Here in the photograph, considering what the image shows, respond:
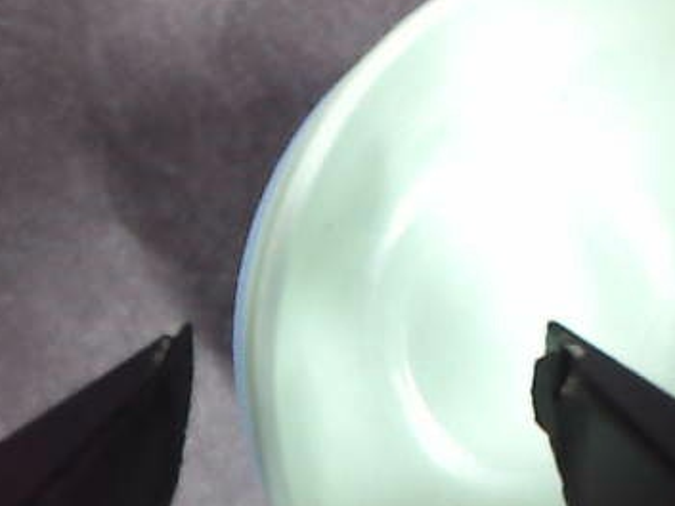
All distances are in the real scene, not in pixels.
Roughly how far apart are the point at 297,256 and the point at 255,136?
5.4cm

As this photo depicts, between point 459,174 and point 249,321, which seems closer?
point 249,321

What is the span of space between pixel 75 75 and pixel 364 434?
0.356 ft

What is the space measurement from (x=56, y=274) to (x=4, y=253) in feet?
0.040

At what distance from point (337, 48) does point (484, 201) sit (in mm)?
55

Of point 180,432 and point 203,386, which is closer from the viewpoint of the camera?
point 180,432

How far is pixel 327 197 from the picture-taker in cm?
18.5

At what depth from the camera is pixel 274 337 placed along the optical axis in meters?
0.151

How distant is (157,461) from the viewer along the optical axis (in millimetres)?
116

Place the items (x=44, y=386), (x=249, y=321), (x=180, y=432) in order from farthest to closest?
1. (x=44, y=386)
2. (x=249, y=321)
3. (x=180, y=432)

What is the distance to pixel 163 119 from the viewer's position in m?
0.212

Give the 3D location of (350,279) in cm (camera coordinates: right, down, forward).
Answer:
(0.3, 0.6, 20.6)

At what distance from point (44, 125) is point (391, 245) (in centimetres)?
8.7

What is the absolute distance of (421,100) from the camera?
0.193 metres

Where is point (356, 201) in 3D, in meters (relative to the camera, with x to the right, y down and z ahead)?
(0.004, -0.012, 0.201)

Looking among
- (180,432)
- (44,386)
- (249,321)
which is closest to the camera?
(180,432)

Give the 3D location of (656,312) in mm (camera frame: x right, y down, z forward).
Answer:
(82, 15, 222)

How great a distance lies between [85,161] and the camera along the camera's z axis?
208mm

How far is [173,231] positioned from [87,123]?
0.033 m

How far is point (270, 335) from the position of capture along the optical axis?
15.0cm

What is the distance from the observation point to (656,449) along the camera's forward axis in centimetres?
9.3

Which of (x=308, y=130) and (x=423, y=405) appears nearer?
(x=308, y=130)

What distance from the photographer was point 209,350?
214mm
